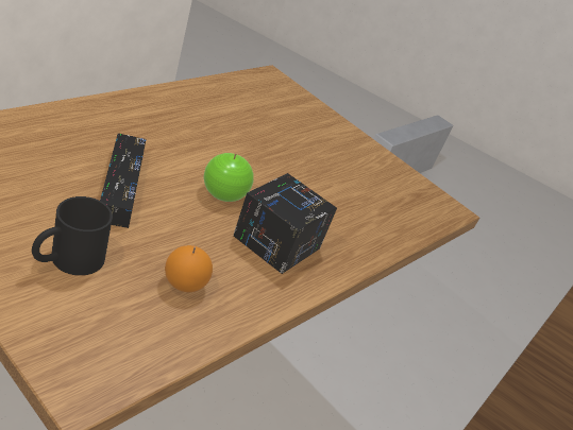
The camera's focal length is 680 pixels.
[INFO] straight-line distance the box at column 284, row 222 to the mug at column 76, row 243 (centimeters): 29.5
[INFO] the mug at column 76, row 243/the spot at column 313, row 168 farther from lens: spot at column 313, row 168
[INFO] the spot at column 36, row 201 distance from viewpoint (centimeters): 99.5
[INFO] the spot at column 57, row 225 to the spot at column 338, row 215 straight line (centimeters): 50.6
